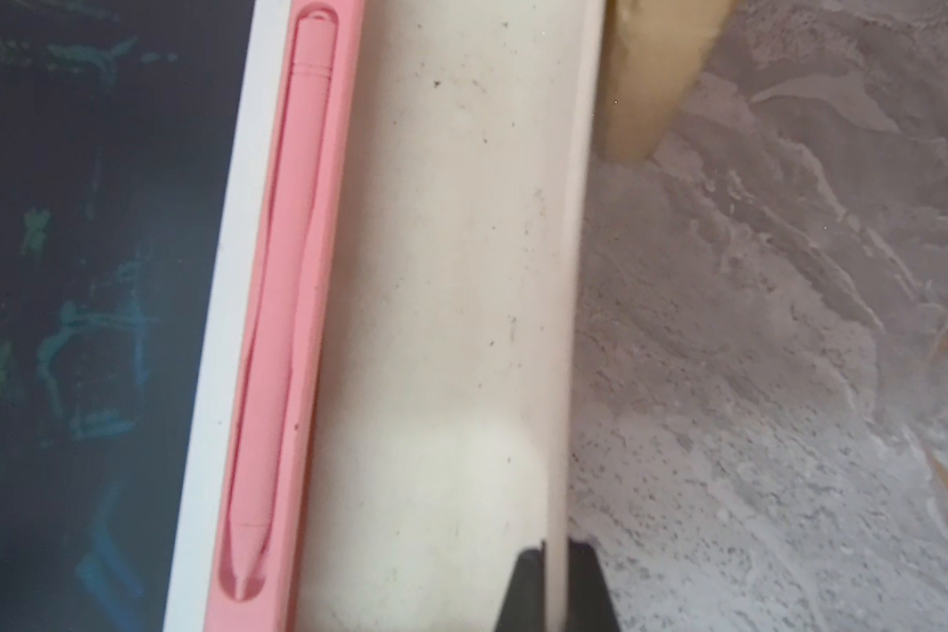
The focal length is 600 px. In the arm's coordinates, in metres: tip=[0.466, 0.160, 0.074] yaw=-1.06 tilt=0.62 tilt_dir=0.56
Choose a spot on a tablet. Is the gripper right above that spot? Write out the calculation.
Tablet: pixel (4, 36)
Spot straight below the gripper: (558, 494)
Error right in the image ≈ -0.122 m
Error up in the image ≈ 0.097 m
Image right, in the arm's axes = (cos(yaw), sin(yaw)) = (cos(-1.06), sin(-1.06)) = (0.489, -0.872)
Image up, in the arm's axes = (-sin(yaw), cos(yaw)) = (0.872, 0.489)
Move = error right × image right + error up × image up = -0.122 × (0.489, -0.872) + 0.097 × (0.872, 0.489) = (0.025, 0.154) m
Goal = tip + move = (0.466, 0.160) + (0.025, 0.154) = (0.491, 0.314) m
Distance to move = √(0.025² + 0.154²) = 0.156 m
Lined up (within 0.02 m)? 0.156 ≥ 0.02, so no
